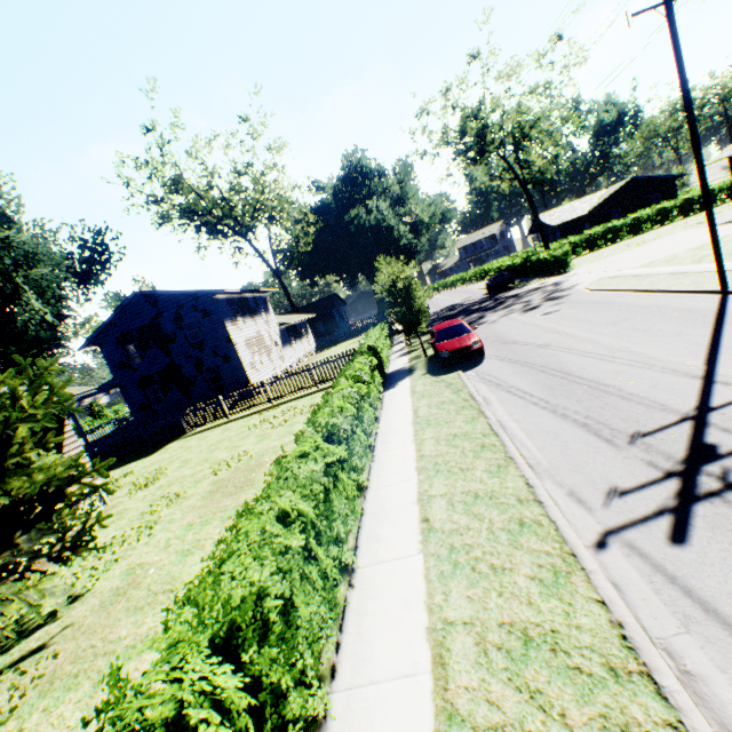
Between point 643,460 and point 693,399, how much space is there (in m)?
2.25

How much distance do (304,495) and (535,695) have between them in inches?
133

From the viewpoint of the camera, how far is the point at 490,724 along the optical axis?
3.22 metres

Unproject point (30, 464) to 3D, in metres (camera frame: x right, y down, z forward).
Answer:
(-7.88, 2.32, 8.59)

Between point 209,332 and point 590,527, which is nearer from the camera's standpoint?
point 590,527

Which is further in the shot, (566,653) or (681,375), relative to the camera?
(681,375)

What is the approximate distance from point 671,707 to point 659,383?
6.89 metres

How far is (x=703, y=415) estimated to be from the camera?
21.0ft

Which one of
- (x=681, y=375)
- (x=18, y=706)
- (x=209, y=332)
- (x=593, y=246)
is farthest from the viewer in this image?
(x=593, y=246)

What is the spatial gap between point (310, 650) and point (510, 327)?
1796 centimetres

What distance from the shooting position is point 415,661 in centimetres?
400

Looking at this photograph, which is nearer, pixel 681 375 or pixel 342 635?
pixel 342 635

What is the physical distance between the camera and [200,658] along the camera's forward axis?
3014 mm

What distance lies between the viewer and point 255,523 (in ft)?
17.0

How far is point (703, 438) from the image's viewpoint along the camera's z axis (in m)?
5.85

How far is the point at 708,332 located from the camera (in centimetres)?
964

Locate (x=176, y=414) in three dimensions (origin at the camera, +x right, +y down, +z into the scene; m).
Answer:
(-12.32, 3.16, 23.81)

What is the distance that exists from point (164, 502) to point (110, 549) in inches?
93.5

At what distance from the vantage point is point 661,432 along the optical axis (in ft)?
20.9

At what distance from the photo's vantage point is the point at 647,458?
5902 millimetres

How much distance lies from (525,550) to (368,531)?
2716 millimetres

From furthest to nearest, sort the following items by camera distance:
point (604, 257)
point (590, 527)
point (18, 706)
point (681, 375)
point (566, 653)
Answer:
point (604, 257) > point (681, 375) > point (18, 706) > point (590, 527) > point (566, 653)

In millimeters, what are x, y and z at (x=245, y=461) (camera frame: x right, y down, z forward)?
(-4474, 3541, 13570)
